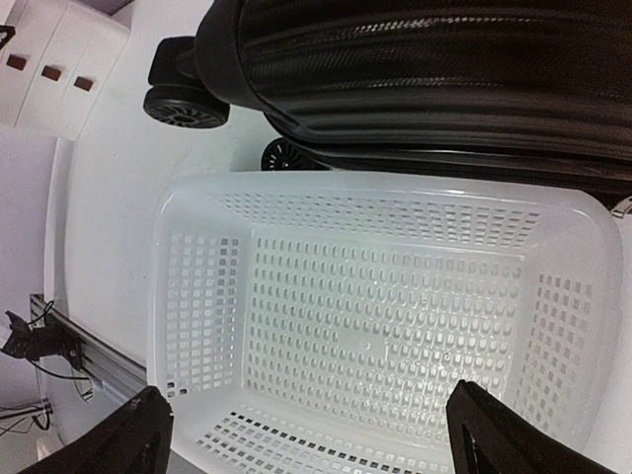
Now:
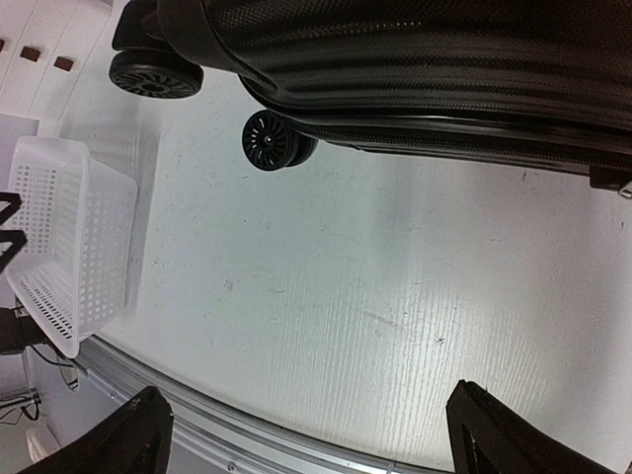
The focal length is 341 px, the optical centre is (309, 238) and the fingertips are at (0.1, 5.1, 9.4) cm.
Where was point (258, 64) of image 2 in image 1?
[284, 107]
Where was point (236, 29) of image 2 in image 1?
[268, 79]
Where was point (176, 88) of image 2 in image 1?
[205, 120]
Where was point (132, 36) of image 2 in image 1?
[166, 72]
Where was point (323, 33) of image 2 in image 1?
[342, 86]
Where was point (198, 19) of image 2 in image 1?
[234, 69]
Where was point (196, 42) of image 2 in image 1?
[230, 88]
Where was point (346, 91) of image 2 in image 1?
[359, 131]
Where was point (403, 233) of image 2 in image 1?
[413, 257]
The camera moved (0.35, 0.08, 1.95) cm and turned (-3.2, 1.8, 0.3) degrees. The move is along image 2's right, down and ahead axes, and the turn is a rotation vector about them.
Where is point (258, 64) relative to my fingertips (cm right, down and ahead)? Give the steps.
Match in image 1: (284, 107)
Lens distortion: too large to triangulate
Estimated depth ≈ 10.4 cm
Right of the camera ≈ -1.7 cm
Down from the camera ≈ -5.9 cm
Offset = (right, down, depth) - fingertips = (-1.7, -5.9, 10.4) - (0.1, 5.1, 9.4) = (-1.8, -11.0, 1.0) cm
If I closed now, would that point be between the fingertips? no
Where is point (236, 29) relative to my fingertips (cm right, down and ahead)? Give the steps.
Match in image 1: (268, 79)
Lens distortion: too large to triangulate
Estimated depth ≈ 8.8 cm
Right of the camera ≈ -2.2 cm
Down from the camera ≈ -6.3 cm
Offset = (right, down, depth) - fingertips = (-2.2, -6.3, 8.8) - (0.1, 5.1, 9.4) = (-2.3, -11.4, -0.6) cm
If I closed now, would that point be between the fingertips? no
